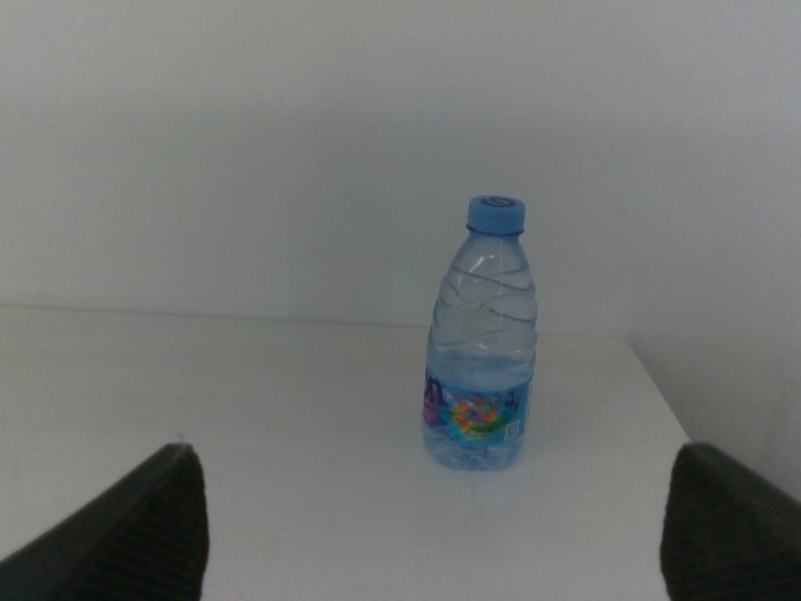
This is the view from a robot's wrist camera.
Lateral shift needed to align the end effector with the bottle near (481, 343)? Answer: 4.1 cm to the right
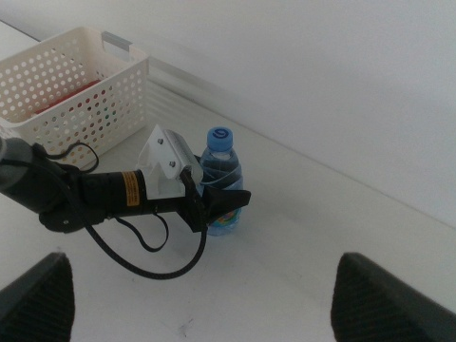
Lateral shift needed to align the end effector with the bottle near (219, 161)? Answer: 3.9 cm to the right
